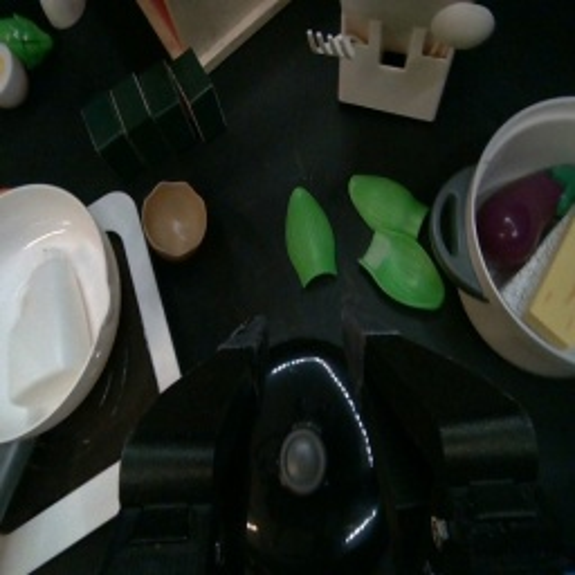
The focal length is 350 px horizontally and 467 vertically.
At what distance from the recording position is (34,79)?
35.0 cm

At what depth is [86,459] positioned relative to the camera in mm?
223

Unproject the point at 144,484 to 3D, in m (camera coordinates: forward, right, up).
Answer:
(0.069, -0.029, -0.029)

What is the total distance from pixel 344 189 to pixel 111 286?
172mm

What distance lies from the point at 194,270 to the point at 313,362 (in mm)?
106

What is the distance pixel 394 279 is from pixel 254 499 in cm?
13.9

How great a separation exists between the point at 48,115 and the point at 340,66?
0.279 metres

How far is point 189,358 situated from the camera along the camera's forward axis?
25.0 centimetres

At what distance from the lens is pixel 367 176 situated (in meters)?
0.269

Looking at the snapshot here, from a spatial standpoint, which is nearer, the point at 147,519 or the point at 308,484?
the point at 147,519

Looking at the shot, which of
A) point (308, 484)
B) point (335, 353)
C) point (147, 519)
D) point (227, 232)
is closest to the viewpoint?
point (147, 519)

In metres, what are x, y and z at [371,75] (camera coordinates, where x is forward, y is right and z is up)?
(0.253, 0.059, 0.114)

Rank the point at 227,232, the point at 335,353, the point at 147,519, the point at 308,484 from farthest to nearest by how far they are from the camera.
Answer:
the point at 227,232 > the point at 335,353 > the point at 308,484 > the point at 147,519

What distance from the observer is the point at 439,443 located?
7.2 cm

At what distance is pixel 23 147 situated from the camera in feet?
1.070

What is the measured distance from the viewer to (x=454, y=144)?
0.269 meters

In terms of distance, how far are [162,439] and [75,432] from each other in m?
0.201

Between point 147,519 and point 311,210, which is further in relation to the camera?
point 311,210

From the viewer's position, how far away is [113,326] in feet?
0.744

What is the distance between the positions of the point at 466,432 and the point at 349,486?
15.2 cm

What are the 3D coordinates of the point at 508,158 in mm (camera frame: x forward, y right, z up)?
(214, 134, 58)

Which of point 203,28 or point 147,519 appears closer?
point 147,519

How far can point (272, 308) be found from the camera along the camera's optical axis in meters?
0.252
